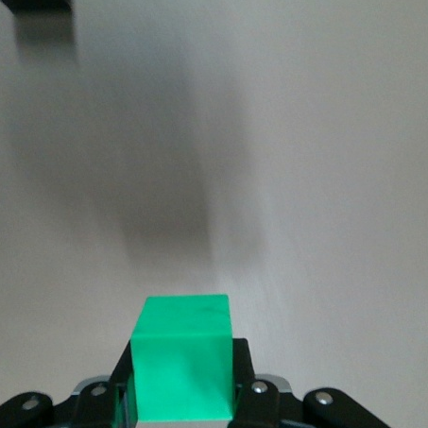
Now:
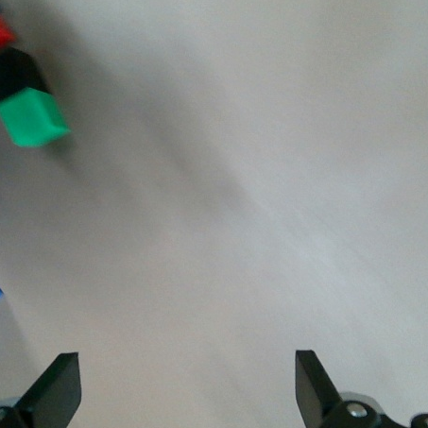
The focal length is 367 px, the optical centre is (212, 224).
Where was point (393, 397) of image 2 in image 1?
out of view
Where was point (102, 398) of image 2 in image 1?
out of view
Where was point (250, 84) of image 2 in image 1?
[313, 106]
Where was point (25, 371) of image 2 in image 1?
out of view
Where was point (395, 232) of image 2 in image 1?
[412, 366]
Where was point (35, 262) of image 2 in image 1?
out of view
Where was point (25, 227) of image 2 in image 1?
out of view
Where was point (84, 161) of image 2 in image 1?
[44, 108]
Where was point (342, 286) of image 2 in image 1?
hidden
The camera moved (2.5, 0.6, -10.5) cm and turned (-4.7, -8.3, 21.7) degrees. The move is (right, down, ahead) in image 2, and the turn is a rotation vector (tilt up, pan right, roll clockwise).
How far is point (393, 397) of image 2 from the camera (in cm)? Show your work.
Same point in image 1: out of view, so can't triangulate
Estimated depth: about 36.6 cm
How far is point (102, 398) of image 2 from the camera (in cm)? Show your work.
Same point in image 1: out of view, so can't triangulate
Estimated depth: about 38.1 cm
